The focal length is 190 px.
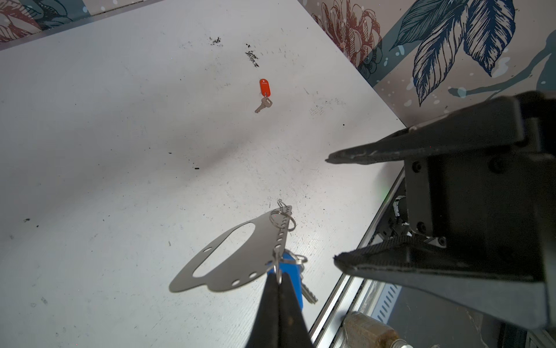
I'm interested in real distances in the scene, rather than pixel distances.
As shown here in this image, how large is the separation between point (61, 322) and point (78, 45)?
438 mm

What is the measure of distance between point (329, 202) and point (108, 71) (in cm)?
51.9

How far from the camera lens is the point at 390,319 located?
1.382 feet

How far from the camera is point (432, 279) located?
8.9 centimetres

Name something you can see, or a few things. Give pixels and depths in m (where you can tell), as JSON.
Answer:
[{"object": "red tag", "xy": [264, 88], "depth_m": 0.485}, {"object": "blue tag", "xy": [296, 285]}]

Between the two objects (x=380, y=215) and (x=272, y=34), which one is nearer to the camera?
(x=380, y=215)

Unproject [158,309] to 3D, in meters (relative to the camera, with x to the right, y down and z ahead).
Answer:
(-0.183, 0.202, 0.303)

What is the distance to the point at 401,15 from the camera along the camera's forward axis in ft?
1.718

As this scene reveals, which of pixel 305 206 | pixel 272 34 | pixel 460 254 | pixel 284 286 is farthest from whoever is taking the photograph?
pixel 272 34

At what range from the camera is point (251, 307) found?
345 mm

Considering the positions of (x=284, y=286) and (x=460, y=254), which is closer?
(x=284, y=286)

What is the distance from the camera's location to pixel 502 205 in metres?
0.094

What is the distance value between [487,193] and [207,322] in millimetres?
381

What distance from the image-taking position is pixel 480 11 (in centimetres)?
42.7

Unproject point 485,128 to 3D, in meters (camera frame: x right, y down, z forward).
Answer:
(0.092, -0.017, 0.086)

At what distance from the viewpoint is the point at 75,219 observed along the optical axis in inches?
11.86

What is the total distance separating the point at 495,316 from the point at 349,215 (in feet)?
1.286

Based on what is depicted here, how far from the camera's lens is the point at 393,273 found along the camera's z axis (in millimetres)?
93
